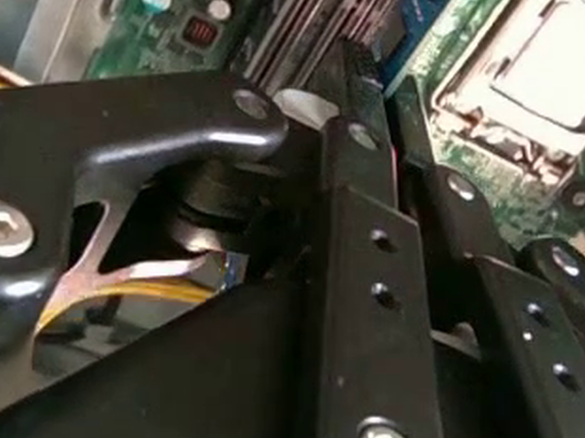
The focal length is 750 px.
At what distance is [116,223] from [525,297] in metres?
0.055

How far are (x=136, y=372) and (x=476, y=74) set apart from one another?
0.532 ft

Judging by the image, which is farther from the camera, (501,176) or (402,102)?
(501,176)

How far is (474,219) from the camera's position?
121mm

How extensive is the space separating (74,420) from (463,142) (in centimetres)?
18.2

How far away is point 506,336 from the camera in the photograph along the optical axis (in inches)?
3.56

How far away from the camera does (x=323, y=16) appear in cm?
18.5

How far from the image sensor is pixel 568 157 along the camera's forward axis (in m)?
0.228

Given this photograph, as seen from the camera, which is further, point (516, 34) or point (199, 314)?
point (516, 34)

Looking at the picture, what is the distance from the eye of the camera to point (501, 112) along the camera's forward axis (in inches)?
8.51

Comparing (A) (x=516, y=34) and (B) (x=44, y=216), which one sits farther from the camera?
(A) (x=516, y=34)

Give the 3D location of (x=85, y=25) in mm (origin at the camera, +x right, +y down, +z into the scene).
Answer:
(-61, -57, 217)

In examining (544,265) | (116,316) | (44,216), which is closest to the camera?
(44,216)

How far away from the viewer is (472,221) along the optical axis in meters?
0.120

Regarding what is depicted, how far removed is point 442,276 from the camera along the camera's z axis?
111 mm

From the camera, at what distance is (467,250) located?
0.111 meters

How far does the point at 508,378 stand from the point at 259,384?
0.029 meters

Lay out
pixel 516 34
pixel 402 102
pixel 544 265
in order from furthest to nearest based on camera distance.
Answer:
1. pixel 516 34
2. pixel 402 102
3. pixel 544 265

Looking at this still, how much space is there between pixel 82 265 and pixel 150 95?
2.5cm

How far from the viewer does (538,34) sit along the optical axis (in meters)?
0.201

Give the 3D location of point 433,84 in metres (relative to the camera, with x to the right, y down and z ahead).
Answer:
(0.041, -0.040, 0.217)

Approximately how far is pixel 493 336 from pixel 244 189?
42mm

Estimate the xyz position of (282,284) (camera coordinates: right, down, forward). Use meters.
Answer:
(-0.001, 0.008, 0.092)
